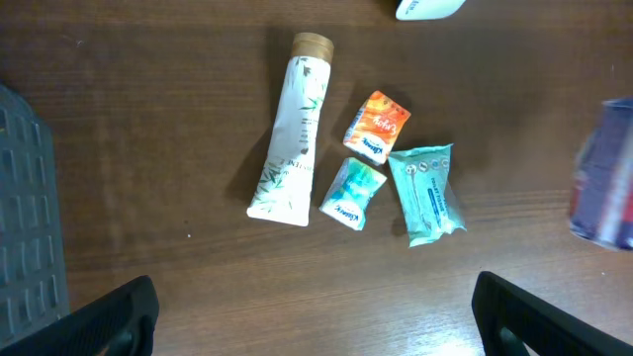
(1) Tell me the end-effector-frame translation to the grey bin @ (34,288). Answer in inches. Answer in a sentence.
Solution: In the tool frame, the offset from the fingertips to the grey bin @ (34,288) is 9.2 inches to the left, 4.9 inches down and 4.9 inches forward.
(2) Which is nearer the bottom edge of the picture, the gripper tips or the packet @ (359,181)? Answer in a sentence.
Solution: The gripper tips are closer to the bottom edge than the packet @ (359,181).
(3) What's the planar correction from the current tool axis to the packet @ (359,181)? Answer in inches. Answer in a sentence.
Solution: Aligning the claw with the packet @ (359,181) in the gripper's own frame takes 1.9 inches to the right and 3.6 inches down.
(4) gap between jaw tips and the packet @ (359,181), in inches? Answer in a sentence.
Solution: Distance from the claw tips to the packet @ (359,181) is estimated at 10.9 inches.
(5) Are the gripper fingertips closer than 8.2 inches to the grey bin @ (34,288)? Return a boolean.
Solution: False
